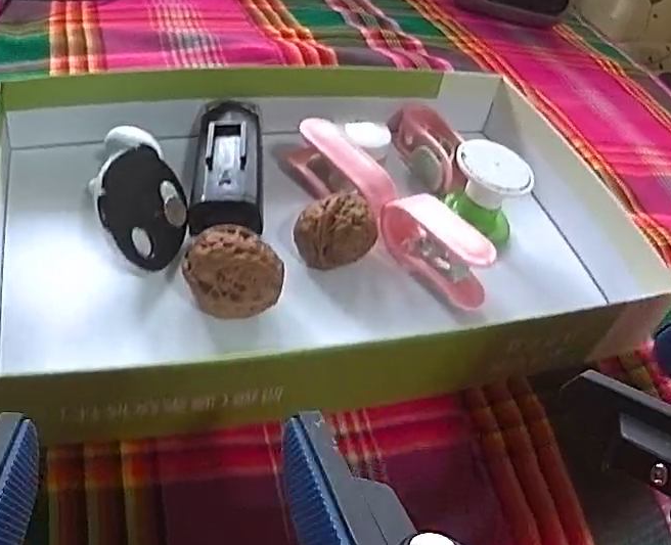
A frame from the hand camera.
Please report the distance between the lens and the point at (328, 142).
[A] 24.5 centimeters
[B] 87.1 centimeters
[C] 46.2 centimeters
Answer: A
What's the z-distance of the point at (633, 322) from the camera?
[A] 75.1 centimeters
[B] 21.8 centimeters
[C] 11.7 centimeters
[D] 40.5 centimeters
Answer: B
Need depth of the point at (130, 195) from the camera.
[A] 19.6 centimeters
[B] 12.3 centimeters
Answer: A
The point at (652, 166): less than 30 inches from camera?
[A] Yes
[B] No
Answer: A
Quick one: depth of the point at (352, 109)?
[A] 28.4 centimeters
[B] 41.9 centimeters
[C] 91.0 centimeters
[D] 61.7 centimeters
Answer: A
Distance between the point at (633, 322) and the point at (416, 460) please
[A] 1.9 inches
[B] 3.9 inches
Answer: B
